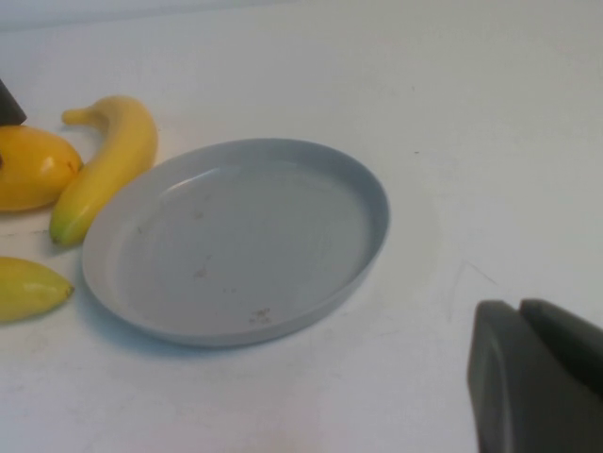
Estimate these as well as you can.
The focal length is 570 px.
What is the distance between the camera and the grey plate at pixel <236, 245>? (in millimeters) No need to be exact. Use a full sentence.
Looking through the camera, the grey plate at pixel <236, 245> is about 360mm away.
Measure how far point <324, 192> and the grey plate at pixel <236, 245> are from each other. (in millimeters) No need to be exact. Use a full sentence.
Taking depth into account, point <324, 192> and the grey plate at pixel <236, 245> are 74mm apart.
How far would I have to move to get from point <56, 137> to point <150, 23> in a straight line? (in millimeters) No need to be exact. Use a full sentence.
In the real scene, point <56, 137> and point <150, 23> are separated by 351mm, point to point.
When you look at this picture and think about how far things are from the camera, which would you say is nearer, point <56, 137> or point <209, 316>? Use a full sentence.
Of point <56, 137> and point <209, 316>, the one in front from the camera's view is point <209, 316>.
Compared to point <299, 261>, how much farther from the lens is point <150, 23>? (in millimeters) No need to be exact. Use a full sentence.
Relative to the camera, point <150, 23> is deeper than point <299, 261> by 374mm.
